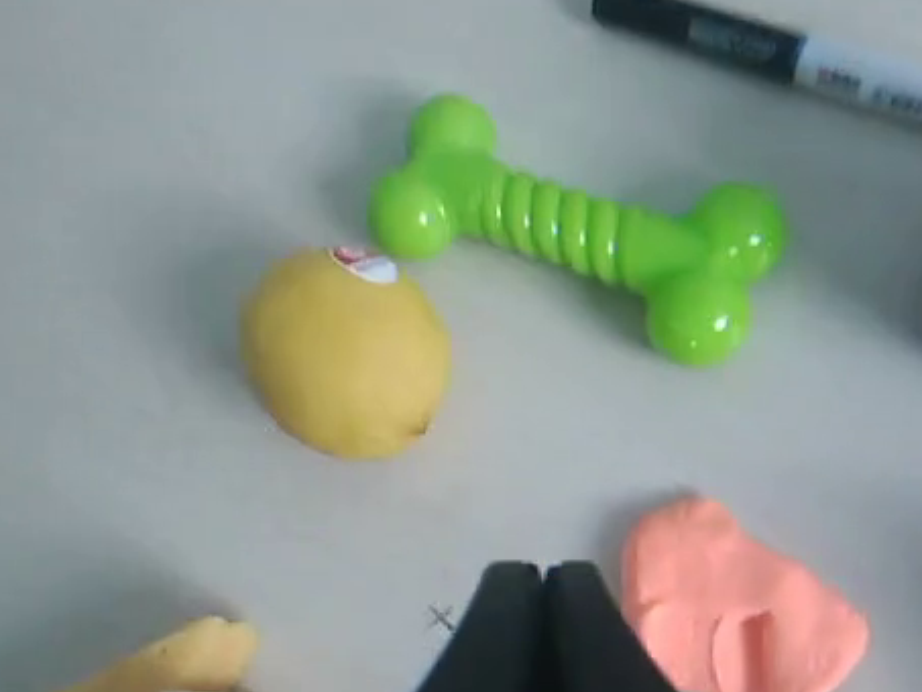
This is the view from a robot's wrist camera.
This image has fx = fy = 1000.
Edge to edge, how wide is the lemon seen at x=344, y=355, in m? Approximately 0.068 metres
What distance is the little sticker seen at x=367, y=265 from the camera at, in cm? Approximately 30.1 centimetres
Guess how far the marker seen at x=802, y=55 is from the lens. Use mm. Approximately 323 millimetres
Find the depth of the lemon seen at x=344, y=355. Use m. Approximately 0.290 metres
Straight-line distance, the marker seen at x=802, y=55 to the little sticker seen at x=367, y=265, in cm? Approximately 15.4 centimetres
